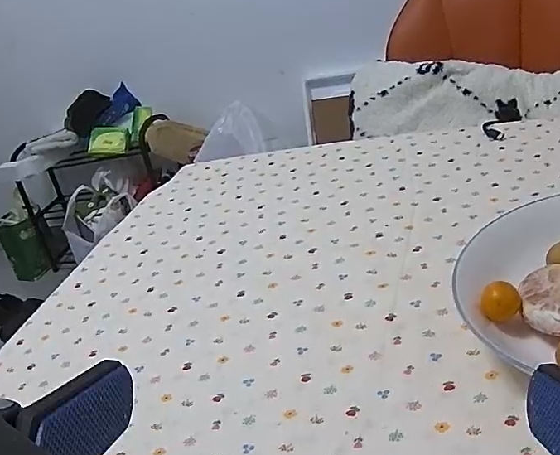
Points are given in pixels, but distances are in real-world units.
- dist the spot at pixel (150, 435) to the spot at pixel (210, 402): 4.3 centimeters
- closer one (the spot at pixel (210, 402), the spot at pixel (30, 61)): the spot at pixel (210, 402)
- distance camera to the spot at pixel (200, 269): 52.6 centimeters
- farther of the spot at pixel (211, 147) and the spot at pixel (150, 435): the spot at pixel (211, 147)
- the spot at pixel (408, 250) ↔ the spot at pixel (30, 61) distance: 210.5 centimeters
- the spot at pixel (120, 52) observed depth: 206.0 centimeters
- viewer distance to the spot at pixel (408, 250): 46.7 centimeters
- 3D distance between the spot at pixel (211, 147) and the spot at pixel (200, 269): 135.4 centimeters
